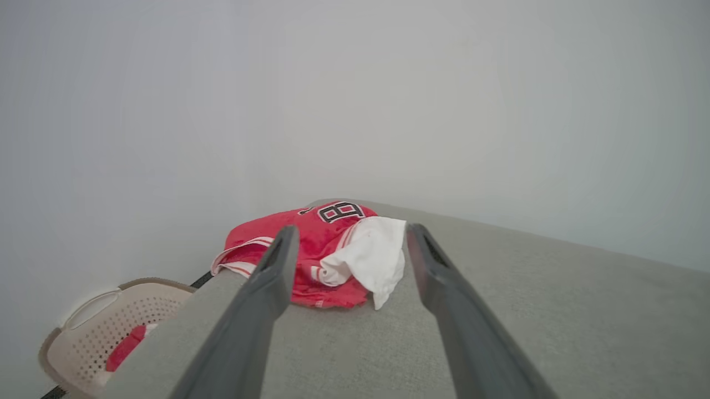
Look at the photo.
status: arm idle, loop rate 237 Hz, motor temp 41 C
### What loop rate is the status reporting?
The loop rate is 237 Hz.

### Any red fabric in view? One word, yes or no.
Yes

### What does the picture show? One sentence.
A red and white garment lies crumpled on a grey surface in front of two gripper fingers, with a pale perforated basket holding something red at the lower left.

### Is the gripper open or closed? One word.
Open

### Please compute the straight-line distance between the spot at (345, 384) and the garment at (330, 260).
0.110 m

### Which one's nearer, the spot at (379, 49) or the spot at (376, 318)?
the spot at (376, 318)

